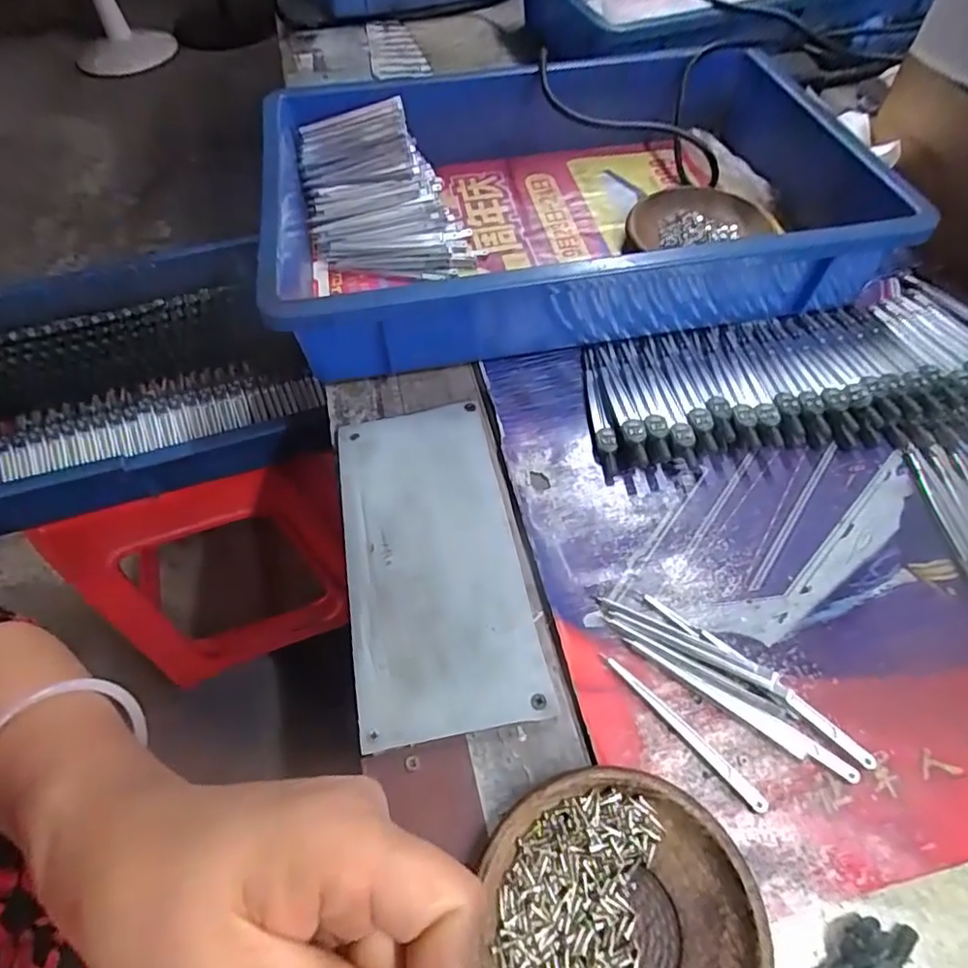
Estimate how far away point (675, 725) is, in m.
0.276
